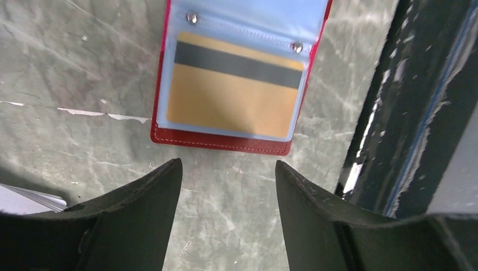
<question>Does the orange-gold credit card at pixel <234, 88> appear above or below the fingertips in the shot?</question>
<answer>above</answer>
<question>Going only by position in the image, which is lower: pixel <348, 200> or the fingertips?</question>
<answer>pixel <348, 200></answer>
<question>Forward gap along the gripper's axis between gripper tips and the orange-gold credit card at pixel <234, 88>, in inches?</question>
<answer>around 1.7 inches</answer>
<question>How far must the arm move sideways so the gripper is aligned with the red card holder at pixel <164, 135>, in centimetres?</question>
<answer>left 4.3 centimetres</answer>
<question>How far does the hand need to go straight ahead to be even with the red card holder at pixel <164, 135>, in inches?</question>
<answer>around 0.8 inches</answer>
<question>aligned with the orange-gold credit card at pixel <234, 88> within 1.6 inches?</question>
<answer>yep</answer>
